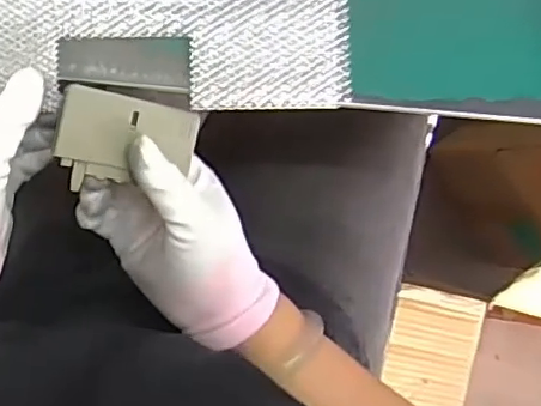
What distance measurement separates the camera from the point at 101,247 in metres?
0.451

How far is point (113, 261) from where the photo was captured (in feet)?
1.494

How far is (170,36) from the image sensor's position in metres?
0.378

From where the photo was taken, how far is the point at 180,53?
0.384 metres

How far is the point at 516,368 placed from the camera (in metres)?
1.196

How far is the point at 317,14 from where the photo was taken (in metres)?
0.398

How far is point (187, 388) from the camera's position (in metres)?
0.304

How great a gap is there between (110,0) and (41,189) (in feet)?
0.433

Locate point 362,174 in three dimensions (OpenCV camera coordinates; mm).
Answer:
(71, -26, 611)

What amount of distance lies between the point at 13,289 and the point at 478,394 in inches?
37.61

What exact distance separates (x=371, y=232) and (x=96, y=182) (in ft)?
0.931

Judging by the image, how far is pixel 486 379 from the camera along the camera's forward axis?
3.931 feet

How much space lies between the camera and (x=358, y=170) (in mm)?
612

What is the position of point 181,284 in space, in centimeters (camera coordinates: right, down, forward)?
(-5.4, 4.7, 40.8)

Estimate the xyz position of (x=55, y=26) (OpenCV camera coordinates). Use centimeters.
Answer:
(-11.6, -9.5, 35.5)
